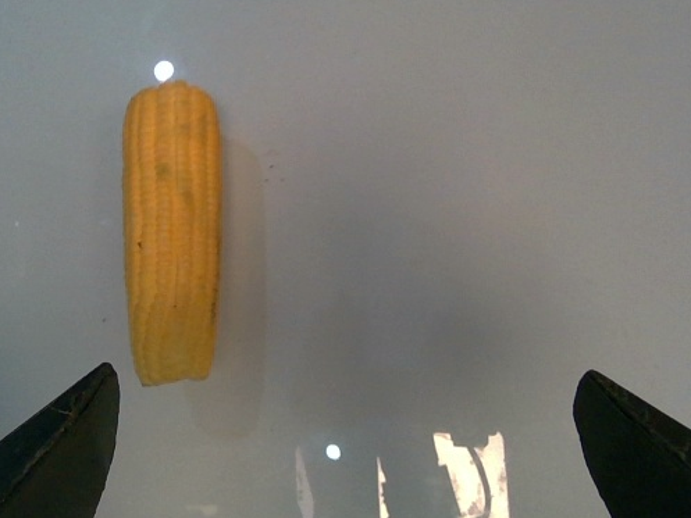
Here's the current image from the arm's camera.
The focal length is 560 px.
> Tell me if the corn is wider than 60mm. Answer in JSON.
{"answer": false}
> How far away does the corn sit from the point where this was shot? Give it in millimetres. Answer in JSON.
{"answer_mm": 278}
> real length of the corn? Give it in millimetres. Answer in JSON.
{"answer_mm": 151}
